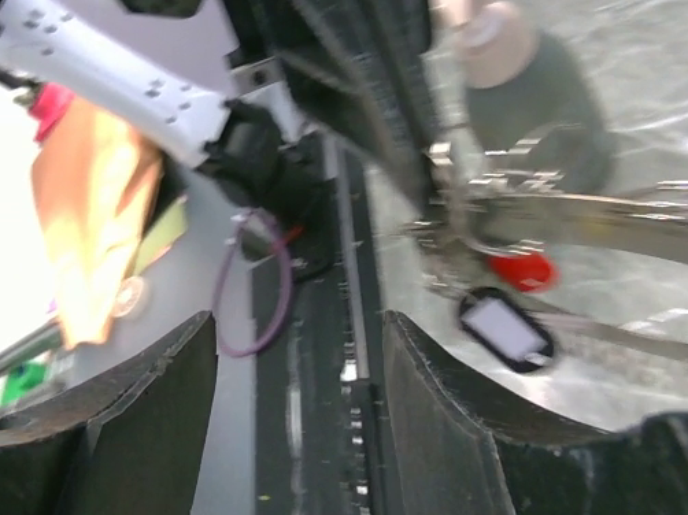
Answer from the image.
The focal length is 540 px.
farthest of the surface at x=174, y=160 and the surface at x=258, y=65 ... the surface at x=174, y=160
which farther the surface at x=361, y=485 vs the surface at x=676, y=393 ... the surface at x=361, y=485
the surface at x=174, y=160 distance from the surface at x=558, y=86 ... 661 mm
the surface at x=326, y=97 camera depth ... 189 mm
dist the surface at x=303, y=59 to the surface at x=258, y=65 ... 28 mm
